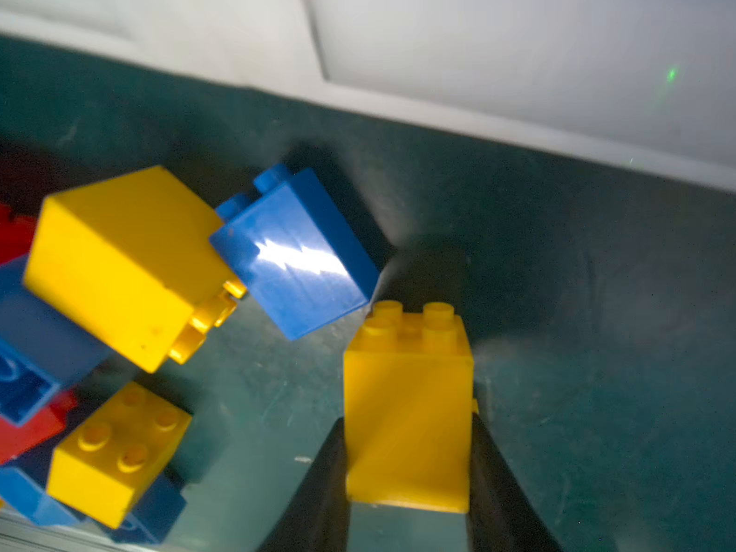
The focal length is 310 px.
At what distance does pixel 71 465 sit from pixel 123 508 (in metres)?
0.026

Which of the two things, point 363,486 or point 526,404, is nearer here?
point 363,486

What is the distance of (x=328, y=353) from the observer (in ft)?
0.411

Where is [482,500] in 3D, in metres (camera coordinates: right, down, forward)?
(0.026, 0.047, 0.072)

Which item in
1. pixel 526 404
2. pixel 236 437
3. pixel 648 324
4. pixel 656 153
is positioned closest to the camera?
pixel 656 153

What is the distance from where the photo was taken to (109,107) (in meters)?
0.098

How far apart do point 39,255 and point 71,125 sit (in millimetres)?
44

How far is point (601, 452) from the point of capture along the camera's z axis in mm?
118

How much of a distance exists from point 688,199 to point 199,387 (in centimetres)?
18.8

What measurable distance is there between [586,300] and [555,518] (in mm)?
111

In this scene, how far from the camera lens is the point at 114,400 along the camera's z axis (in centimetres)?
14.9

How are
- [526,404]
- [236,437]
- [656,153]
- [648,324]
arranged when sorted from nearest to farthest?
[656,153]
[648,324]
[526,404]
[236,437]

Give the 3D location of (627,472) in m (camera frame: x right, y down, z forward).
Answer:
(0.104, 0.074, 0.120)

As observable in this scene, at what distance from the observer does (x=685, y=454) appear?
110mm

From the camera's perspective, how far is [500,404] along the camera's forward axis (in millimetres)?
118

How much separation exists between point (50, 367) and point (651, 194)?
6.32 inches

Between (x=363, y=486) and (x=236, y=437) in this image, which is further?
(x=236, y=437)

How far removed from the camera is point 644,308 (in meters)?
0.089

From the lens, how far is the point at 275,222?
86mm

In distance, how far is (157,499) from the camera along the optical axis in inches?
6.99

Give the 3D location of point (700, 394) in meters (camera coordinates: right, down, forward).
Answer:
(0.113, 0.038, 0.097)

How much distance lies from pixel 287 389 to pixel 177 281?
72 mm

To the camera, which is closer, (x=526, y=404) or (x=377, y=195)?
(x=377, y=195)
